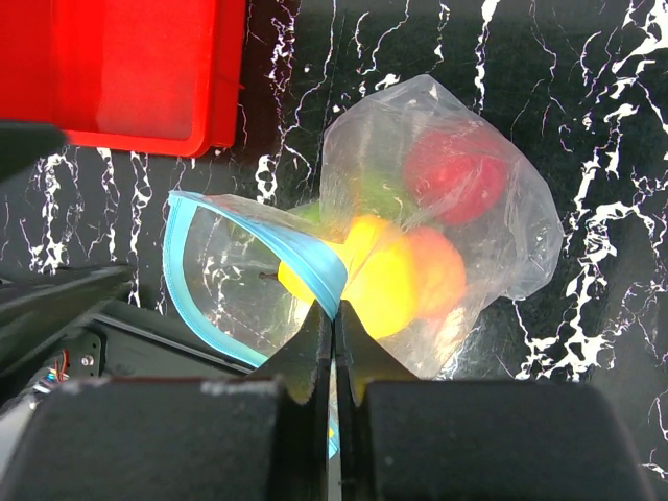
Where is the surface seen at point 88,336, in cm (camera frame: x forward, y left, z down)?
(50.5, 31.2, 10.2)

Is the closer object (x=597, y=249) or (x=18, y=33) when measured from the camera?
(x=597, y=249)

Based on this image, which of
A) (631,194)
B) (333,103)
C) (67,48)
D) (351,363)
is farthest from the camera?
(67,48)

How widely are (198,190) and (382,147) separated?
0.207 metres

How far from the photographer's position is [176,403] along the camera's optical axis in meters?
0.033

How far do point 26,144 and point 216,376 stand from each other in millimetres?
325

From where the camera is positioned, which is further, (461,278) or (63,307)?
(461,278)

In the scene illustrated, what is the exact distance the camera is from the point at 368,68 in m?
0.372

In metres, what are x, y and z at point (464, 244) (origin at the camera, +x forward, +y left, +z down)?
(0.330, -0.102, -0.008)

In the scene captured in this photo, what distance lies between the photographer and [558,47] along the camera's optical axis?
1.063 feet

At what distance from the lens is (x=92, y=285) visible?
165 millimetres

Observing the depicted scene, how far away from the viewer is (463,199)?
33.4 cm

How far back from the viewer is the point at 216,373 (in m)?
0.461

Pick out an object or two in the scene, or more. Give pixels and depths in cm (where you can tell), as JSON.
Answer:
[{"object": "zipper strip", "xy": [303, 249]}, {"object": "pinkish-orange peach", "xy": [437, 275], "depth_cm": 31.1}]

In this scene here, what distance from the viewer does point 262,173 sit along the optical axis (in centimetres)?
41.6

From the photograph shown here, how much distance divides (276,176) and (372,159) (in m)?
0.104

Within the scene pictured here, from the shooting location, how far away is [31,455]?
1.21 inches

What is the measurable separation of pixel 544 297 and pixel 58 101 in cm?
57.4
